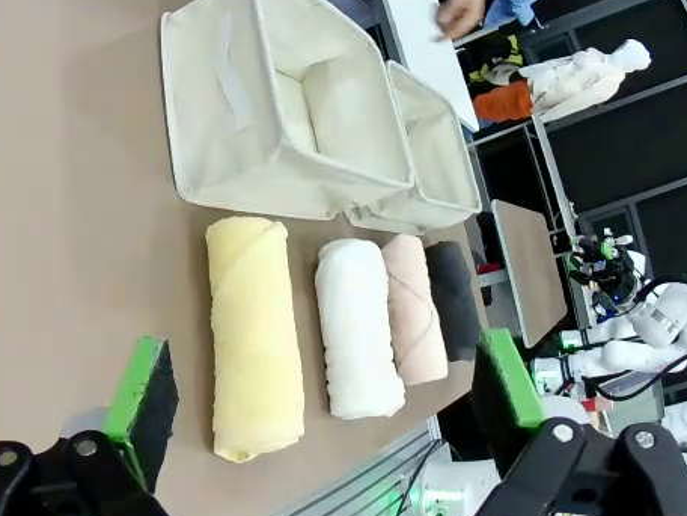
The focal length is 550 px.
- Which direction, right or left in the image, do you nudge the pale yellow terry roll near column 259, row 387 to move it farther from the cream-pink roll near column 416, row 341?
- left
- With two side-by-side cameras at this spot, which would have the smaller pixel offset between views: the cream-pink roll near column 416, row 341 or the pale yellow terry roll near column 259, row 387?
- the cream-pink roll
- Measured horizontally, which is nearer the right border of the photo: the pale yellow terry roll near column 259, row 387 or the white terry cloth towel roll near column 366, row 387?
- the white terry cloth towel roll
